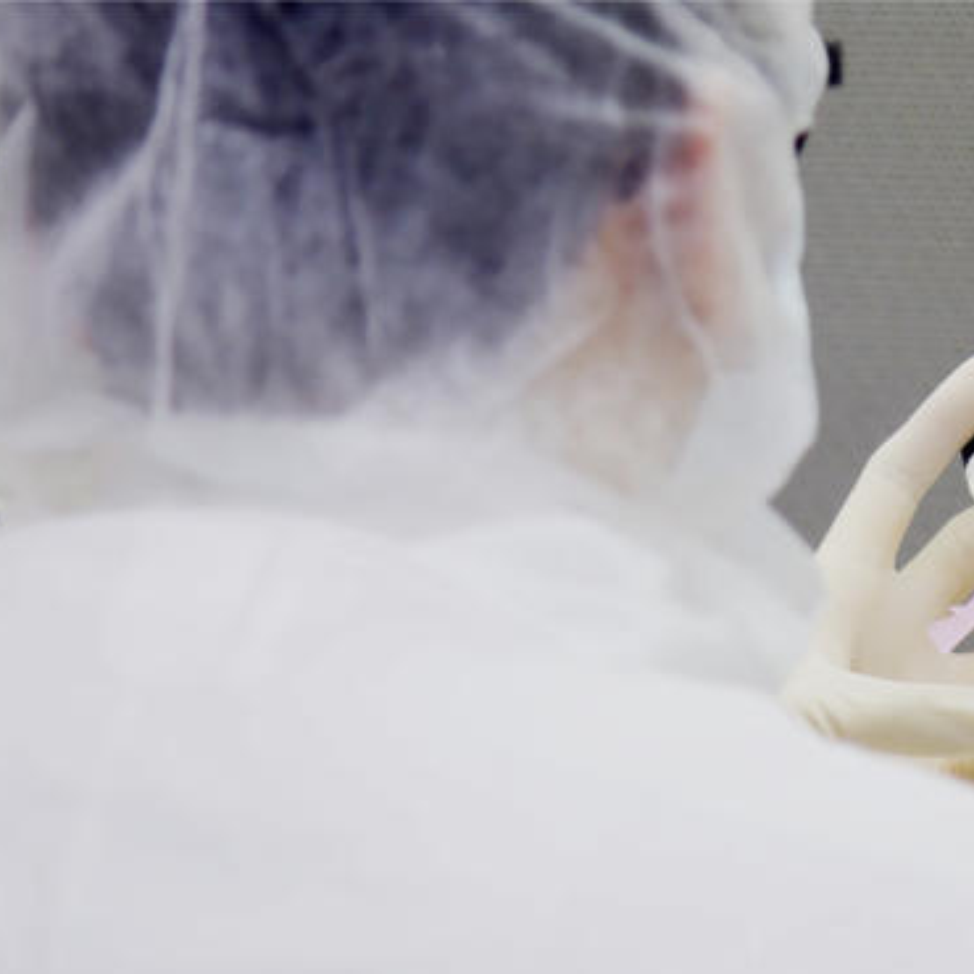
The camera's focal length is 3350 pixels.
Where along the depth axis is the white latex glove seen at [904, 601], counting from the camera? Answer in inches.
approx. 38.0 inches
